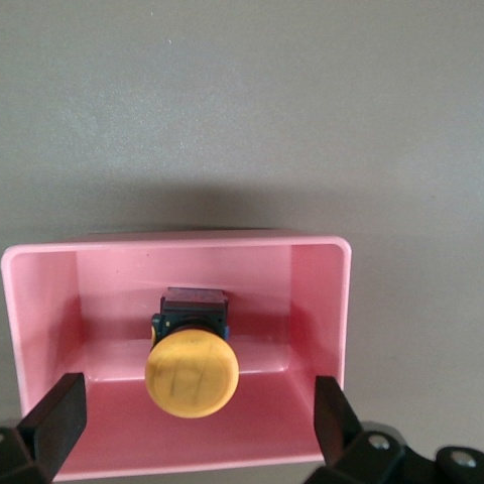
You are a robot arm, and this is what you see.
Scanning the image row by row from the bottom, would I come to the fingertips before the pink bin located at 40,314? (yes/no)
yes
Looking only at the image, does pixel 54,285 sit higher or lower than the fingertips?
higher
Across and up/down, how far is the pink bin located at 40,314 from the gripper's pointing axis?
left by 7.6 cm, up by 2.5 cm
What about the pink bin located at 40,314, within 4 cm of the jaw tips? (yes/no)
no
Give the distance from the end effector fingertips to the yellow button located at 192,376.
0.7 cm
